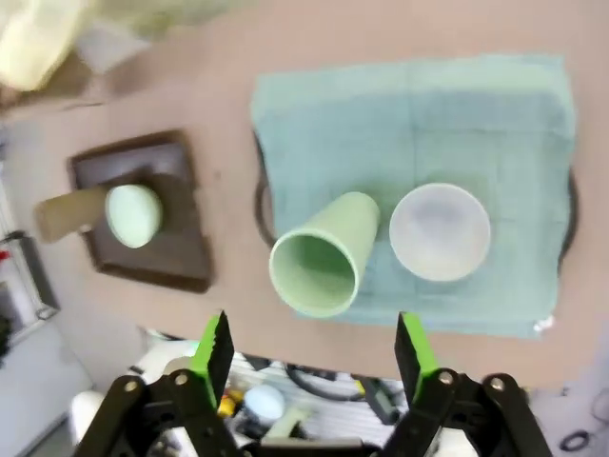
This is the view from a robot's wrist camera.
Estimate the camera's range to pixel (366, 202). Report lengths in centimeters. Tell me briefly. The camera depth at pixel (366, 202) is 40.9 centimetres.
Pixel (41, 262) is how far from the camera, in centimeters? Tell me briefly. The distance between the lens and pixel (41, 262) is 295.5 centimetres.
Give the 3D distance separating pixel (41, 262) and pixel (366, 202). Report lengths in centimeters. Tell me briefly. The distance separating pixel (41, 262) and pixel (366, 202) is roughly 388.4 centimetres.
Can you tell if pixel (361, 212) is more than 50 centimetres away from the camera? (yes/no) No.
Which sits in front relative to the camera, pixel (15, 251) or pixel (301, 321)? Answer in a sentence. From the camera's viewpoint, the closer of pixel (15, 251) and pixel (301, 321) is pixel (301, 321).
